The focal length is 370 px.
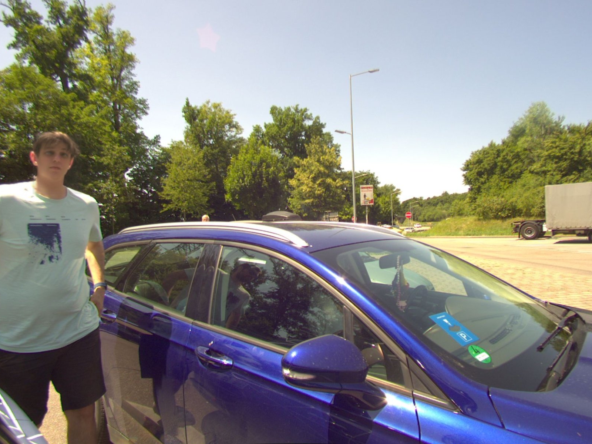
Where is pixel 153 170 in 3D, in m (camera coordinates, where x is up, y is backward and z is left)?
(5.51, -40.44, 15.66)

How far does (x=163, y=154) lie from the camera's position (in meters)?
42.0

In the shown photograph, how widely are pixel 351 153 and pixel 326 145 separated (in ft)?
8.91

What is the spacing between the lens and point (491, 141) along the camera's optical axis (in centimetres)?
4790

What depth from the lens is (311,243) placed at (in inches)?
102

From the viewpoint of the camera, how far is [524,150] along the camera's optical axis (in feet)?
154

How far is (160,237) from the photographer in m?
2.28

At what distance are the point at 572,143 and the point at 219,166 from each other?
37.4 m

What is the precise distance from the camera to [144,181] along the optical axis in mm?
37756

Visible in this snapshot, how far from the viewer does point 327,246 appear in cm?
250

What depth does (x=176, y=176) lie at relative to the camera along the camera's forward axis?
31.2m

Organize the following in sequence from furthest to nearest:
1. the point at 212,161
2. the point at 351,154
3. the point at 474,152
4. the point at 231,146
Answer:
the point at 231,146
the point at 474,152
the point at 212,161
the point at 351,154

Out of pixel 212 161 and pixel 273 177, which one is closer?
pixel 273 177

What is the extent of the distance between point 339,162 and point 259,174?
1225 cm

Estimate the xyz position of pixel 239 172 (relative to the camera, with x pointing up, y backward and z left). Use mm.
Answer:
(4596, -35143, 5461)

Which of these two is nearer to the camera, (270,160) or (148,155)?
(270,160)

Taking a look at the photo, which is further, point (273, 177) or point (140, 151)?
point (140, 151)

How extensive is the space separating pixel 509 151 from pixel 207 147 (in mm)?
37745

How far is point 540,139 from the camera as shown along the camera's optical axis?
4275 cm

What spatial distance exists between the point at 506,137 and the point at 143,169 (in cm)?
4577

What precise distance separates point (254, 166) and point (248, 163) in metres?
0.88

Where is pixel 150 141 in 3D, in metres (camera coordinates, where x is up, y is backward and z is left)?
(9.15, -43.45, 17.18)

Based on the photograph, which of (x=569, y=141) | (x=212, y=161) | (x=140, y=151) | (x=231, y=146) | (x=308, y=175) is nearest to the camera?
(x=308, y=175)
